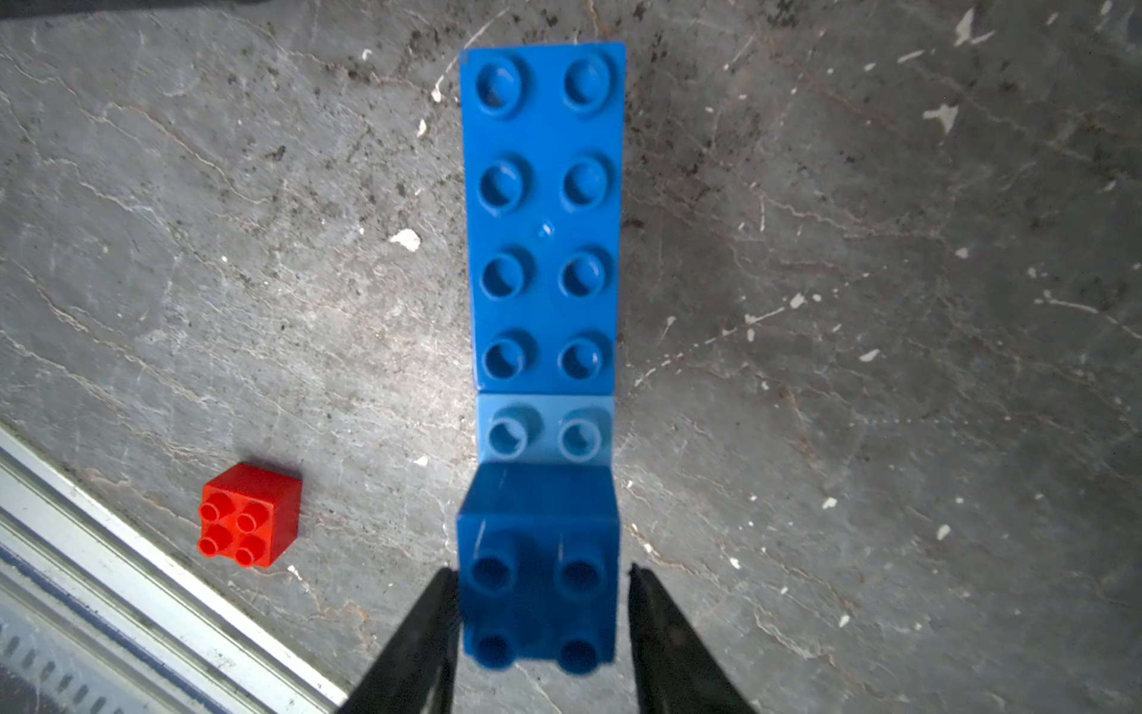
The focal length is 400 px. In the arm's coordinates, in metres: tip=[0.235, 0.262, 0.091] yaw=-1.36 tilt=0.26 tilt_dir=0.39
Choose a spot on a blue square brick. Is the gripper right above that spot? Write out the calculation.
Blue square brick: at (536, 593)
Where the gripper would land: (553, 586)
Offset right in the picture: about -0.003 m
Offset up in the picture: about 0.009 m
Picture right, in the arm's axes = (cos(yaw), sin(yaw)) = (cos(-1.36), sin(-1.36)) = (0.209, -0.978)
Picture up, in the arm's axes = (-sin(yaw), cos(yaw)) = (0.978, 0.209)
Move = offset right * picture right + offset up * picture up = -0.003 * (0.209, -0.978) + 0.009 * (0.978, 0.209) = (0.008, 0.005) m
New position = tip + move = (0.235, 0.262) + (0.008, 0.005) = (0.243, 0.267) m
Distance to move = sqrt(0.008^2 + 0.005^2) = 0.009 m
Lined up (within 0.02 m)? 0.009 < 0.02, so yes
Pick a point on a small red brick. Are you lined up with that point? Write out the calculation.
Small red brick: at (251, 516)
Where the gripper would land: (553, 586)
Offset right in the picture: about -0.129 m
Offset up in the picture: about -0.026 m (measured in the arm's xy plane; from this camera angle, the point appears above the landing spot)
Picture right, in the arm's axes = (cos(yaw), sin(yaw)) = (cos(-1.36), sin(-1.36)) = (0.209, -0.978)
Picture up, in the arm's axes = (-sin(yaw), cos(yaw)) = (0.978, 0.209)
Move = offset right * picture right + offset up * picture up = -0.129 * (0.209, -0.978) + (-0.026) * (0.978, 0.209) = (-0.052, 0.121) m
New position = tip + move = (0.235, 0.262) + (-0.052, 0.121) = (0.183, 0.383) m
Distance to move = sqrt((-0.052)^2 + 0.121^2) = 0.132 m
Lined up (within 0.02 m)? 0.132 >= 0.02, so no
